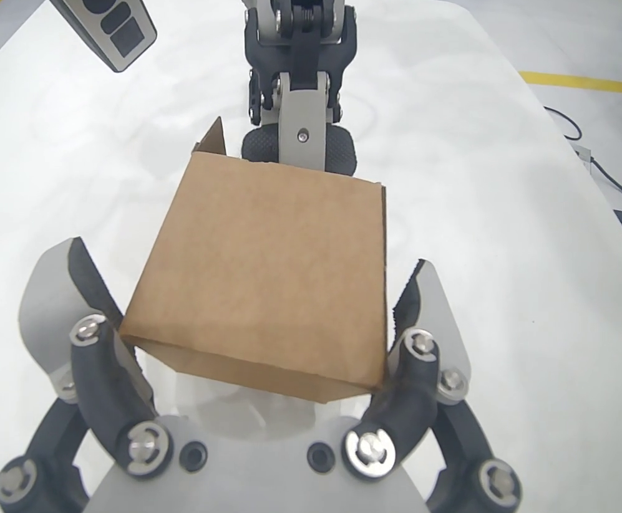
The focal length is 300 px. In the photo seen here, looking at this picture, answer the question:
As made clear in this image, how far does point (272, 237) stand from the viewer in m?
0.107

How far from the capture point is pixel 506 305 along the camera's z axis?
0.675 ft

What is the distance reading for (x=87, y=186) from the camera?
19.4 centimetres

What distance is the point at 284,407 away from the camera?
6.04 inches

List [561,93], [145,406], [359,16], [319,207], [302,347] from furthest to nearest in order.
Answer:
[561,93] > [359,16] > [319,207] > [302,347] > [145,406]

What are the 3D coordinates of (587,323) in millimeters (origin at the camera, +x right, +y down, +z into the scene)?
(177, 43, 209)

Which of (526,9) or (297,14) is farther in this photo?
(526,9)

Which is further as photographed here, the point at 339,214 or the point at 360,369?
the point at 339,214

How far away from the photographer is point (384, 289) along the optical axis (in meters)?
0.105

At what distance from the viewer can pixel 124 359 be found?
0.239 feet

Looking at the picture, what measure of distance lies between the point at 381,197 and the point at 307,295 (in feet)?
0.181

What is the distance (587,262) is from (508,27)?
220.3 cm

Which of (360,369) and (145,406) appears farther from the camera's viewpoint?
(360,369)

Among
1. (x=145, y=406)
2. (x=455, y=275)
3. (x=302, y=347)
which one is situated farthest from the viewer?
(x=455, y=275)

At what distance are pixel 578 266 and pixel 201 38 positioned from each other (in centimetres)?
40.2

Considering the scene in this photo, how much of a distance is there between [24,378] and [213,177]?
14.9 centimetres

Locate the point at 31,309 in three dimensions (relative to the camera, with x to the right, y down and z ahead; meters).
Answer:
(-0.074, 0.014, 0.067)

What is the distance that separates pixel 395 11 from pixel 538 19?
2.238 metres

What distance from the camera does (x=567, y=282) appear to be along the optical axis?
0.223 metres

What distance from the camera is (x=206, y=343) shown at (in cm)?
8.7

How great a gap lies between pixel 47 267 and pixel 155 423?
59 millimetres

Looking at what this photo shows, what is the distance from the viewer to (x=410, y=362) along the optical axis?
3.30 inches

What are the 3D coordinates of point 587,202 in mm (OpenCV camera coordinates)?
(228, -44, 267)
